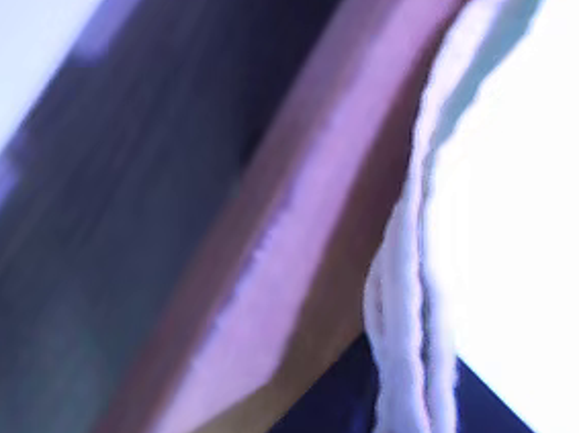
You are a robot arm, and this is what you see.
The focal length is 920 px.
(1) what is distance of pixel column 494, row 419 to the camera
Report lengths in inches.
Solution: 4.0 in.
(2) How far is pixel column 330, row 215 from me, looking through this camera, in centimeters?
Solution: 14.4 cm.
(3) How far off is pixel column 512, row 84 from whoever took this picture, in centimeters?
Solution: 15.6 cm.
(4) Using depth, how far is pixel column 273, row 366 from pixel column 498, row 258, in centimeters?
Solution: 4.2 cm.
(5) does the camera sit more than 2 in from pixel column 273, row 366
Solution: Yes.
